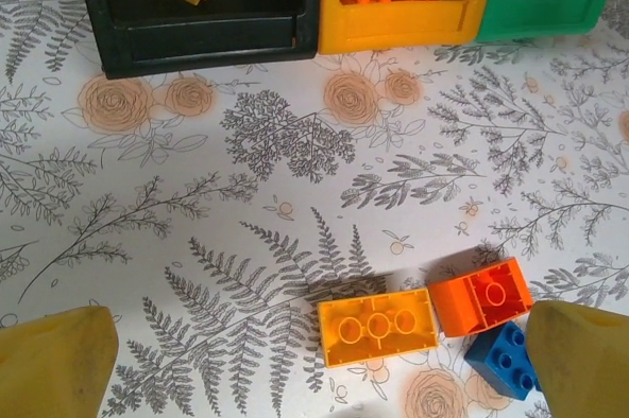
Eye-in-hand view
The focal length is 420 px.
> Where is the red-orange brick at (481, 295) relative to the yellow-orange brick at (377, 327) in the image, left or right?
right
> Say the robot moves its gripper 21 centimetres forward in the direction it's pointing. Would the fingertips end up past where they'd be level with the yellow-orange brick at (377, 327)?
yes
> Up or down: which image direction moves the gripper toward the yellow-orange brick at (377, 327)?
down
